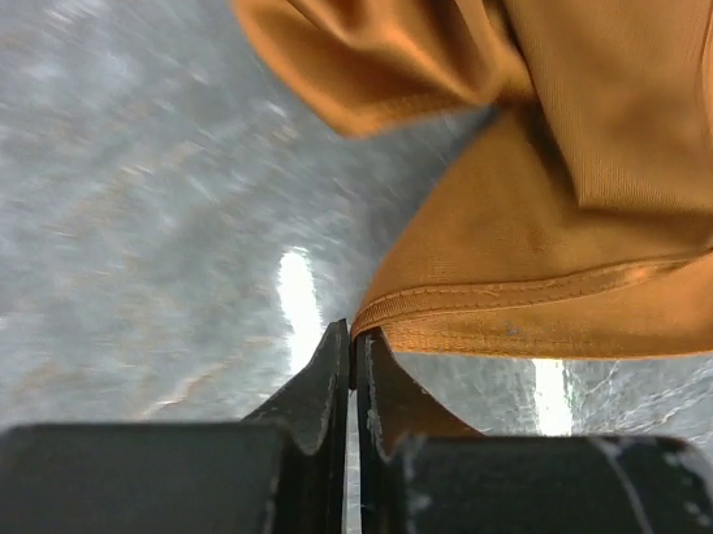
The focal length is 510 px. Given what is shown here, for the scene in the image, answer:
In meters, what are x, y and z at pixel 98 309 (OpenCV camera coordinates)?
(-0.099, 0.016, 0.195)

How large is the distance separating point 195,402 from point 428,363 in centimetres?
9.0

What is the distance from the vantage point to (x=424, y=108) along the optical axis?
0.158 m

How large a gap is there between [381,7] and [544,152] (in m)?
0.068

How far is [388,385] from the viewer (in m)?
0.097

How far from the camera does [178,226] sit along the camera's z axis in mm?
189

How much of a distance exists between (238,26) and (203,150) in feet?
0.148

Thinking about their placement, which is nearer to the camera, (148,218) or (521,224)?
(521,224)

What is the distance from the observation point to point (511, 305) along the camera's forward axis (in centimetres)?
15.9

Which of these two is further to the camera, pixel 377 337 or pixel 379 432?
pixel 377 337

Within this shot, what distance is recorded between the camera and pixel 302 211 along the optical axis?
0.184 m

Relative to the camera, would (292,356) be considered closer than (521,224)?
No

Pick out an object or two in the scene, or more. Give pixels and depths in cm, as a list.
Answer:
- napkin (564,218): 16.0 cm

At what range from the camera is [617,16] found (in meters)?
0.139

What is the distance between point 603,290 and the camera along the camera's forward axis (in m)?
0.162

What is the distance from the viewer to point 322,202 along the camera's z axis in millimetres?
183

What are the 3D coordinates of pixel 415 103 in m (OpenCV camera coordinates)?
(0.018, -0.051, 0.157)

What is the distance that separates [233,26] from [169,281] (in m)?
0.095
